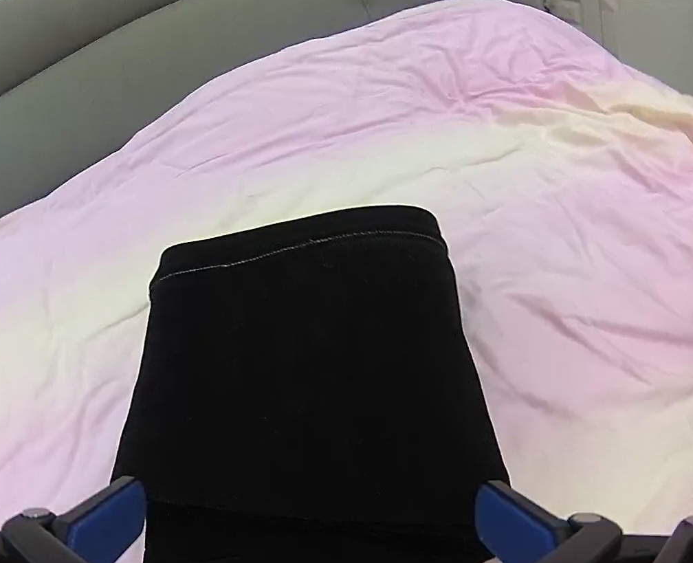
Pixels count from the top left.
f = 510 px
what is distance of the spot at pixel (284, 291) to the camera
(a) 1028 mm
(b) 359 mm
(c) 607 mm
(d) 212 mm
(b)
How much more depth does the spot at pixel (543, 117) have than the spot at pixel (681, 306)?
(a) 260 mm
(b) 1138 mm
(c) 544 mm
(a)
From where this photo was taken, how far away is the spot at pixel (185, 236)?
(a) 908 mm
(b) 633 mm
(b)
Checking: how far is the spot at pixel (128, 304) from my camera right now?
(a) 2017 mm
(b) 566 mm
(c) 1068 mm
(b)
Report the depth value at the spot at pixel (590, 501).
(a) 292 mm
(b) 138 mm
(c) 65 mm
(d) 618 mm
(a)
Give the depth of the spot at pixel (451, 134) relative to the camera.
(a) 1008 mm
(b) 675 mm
(b)
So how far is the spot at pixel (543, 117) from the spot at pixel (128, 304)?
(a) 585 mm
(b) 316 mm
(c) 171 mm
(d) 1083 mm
(a)
